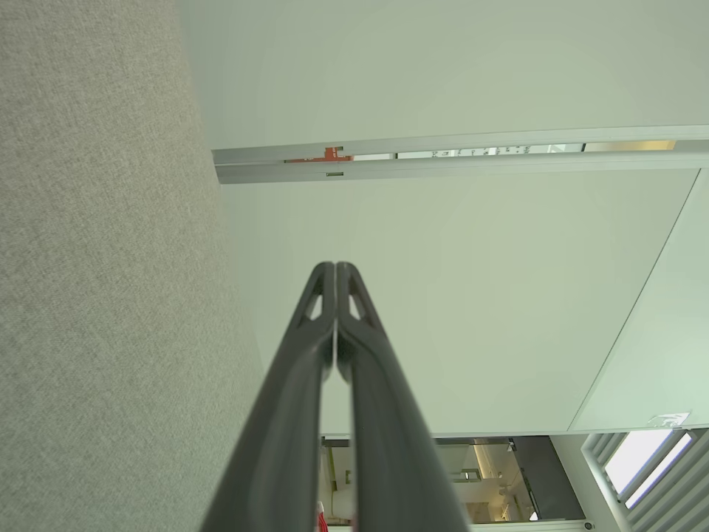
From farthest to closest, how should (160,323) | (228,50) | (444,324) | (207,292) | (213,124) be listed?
1. (444,324)
2. (213,124)
3. (228,50)
4. (207,292)
5. (160,323)

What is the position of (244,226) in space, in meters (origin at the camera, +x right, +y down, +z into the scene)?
(-0.251, -0.091, 0.798)

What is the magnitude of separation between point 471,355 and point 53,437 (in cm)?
103.5

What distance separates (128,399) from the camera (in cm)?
21.6

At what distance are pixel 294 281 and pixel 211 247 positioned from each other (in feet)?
1.744

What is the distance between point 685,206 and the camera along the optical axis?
845mm

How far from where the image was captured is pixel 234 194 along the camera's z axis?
754 mm

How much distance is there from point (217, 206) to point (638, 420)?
1535mm

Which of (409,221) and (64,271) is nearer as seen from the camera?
(64,271)

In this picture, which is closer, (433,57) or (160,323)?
(160,323)

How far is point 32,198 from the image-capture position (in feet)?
0.493

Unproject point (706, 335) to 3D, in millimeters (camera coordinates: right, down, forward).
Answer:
(965, 192, 1031)

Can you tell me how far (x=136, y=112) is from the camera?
22.9 centimetres

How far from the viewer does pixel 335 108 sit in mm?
664

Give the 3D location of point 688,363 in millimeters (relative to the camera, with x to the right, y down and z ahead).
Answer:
(969, 283, 1093)

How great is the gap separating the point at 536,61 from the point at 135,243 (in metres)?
0.708

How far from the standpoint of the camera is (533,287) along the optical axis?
93.5 cm

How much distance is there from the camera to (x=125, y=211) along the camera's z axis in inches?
8.54

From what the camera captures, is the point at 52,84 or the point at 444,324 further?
the point at 444,324

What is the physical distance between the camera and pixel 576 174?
0.769 metres

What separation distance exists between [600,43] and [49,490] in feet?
2.906

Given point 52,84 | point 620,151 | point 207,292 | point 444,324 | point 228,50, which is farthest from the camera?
point 444,324

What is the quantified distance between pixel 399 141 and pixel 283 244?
34.2cm
